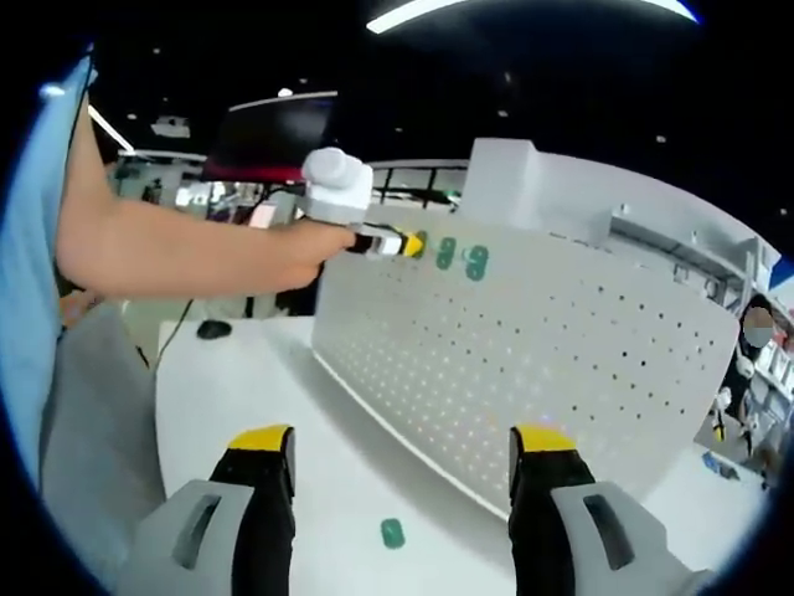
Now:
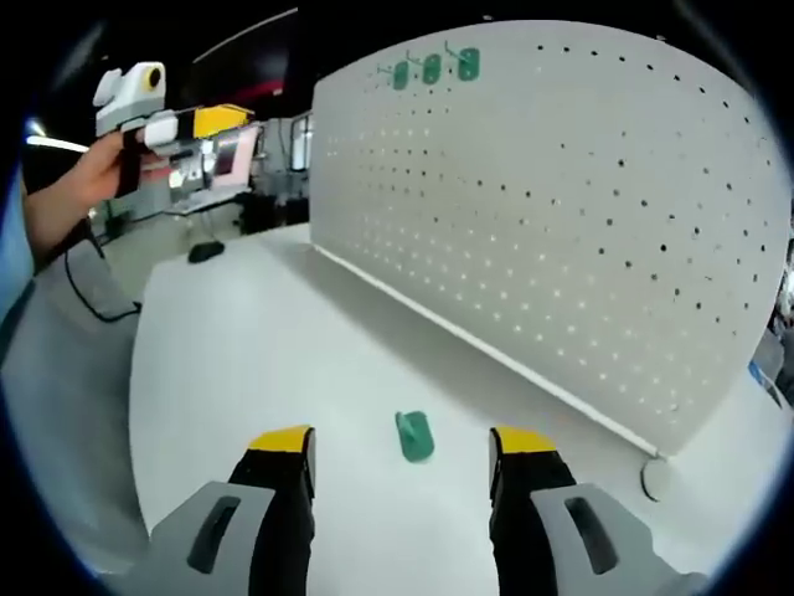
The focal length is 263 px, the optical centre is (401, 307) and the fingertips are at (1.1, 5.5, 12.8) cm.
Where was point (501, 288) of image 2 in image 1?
[477, 414]
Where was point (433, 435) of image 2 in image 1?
[404, 535]
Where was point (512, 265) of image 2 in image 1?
[489, 398]
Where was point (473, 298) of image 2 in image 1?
[447, 431]
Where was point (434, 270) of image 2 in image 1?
[421, 402]
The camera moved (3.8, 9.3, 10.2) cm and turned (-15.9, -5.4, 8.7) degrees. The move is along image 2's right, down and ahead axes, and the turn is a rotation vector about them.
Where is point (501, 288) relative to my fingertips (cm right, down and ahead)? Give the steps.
In image 1: (477, 414)
Lens distortion: too large to triangulate
Estimated depth ~ 25.1 cm
Right of the camera ~ 10.1 cm
Down from the camera ~ -1.9 cm
From the fingertips = (right, down, depth) - fingertips = (10.1, -1.9, 25.1) - (1.1, 5.5, 12.8) = (9.0, -7.4, 12.3) cm
Between the fingers? no
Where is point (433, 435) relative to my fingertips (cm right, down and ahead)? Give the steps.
In image 1: (404, 535)
Lens distortion: too large to triangulate
Estimated depth ~ 19.3 cm
Right of the camera ~ 2.5 cm
Down from the camera ~ 10.3 cm
From the fingertips = (right, down, depth) - fingertips = (2.5, 10.3, 19.3) - (1.1, 5.5, 12.8) = (1.4, 4.8, 6.5) cm
Between the fingers? no
